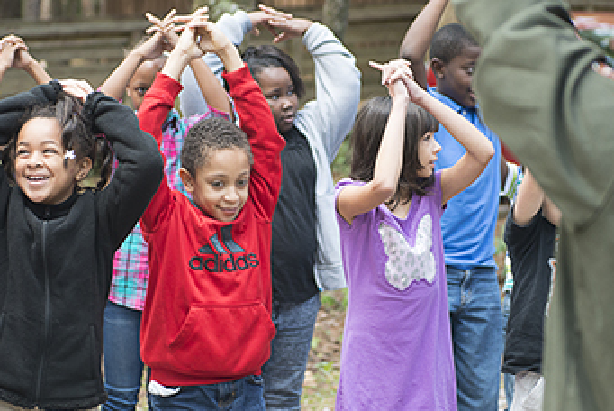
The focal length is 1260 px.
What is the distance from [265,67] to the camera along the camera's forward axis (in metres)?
5.51

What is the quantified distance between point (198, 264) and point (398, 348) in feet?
2.74

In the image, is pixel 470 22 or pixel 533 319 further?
pixel 533 319

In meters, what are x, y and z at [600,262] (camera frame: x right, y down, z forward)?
(0.50, 0.10, 2.19)

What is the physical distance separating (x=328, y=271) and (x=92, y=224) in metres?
1.79

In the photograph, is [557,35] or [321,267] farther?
[321,267]

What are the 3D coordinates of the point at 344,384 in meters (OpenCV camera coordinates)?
(0.14, 0.65, 4.62)

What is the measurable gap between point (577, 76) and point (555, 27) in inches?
4.3

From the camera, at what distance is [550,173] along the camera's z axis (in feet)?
7.15

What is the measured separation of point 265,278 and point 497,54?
2.35m

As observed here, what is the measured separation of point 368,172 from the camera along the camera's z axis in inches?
189

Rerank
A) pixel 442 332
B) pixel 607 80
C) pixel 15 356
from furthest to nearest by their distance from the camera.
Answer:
pixel 442 332, pixel 15 356, pixel 607 80

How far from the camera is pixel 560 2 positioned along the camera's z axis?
2.25m

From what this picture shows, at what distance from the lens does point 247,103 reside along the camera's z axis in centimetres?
446

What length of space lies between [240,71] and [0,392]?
1383 millimetres

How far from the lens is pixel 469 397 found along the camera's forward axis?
20.5ft

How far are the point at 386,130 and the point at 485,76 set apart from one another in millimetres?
2271

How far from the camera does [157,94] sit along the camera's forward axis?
4427 mm

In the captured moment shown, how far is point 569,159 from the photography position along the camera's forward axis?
216cm

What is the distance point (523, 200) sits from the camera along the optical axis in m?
4.69

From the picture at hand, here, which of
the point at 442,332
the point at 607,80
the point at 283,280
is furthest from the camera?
the point at 283,280

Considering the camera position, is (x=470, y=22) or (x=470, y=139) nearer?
(x=470, y=22)

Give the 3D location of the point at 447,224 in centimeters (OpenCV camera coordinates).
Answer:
(68, 9, 618)
